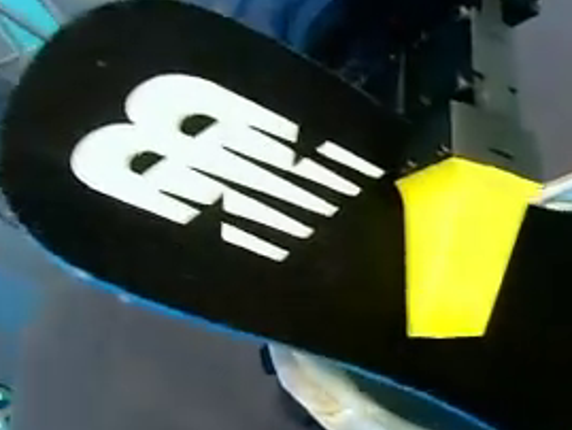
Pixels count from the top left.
viewer distance to the insole at (215,184)	8.4 centimeters.
depth reading for the spot at pixel (279,411)	21.2 centimeters.
spatial distance the spot at pixel (530,267) to the insole at (215,184)	8.2 centimeters.
camera-nearest of the spot at pixel (207,58) and the spot at pixel (566,24)	The spot at pixel (207,58).
camera-to-spot at pixel (462,107) distance	8.5 centimeters.
the spot at pixel (239,230) depth (from camera)	8.5 centimeters.
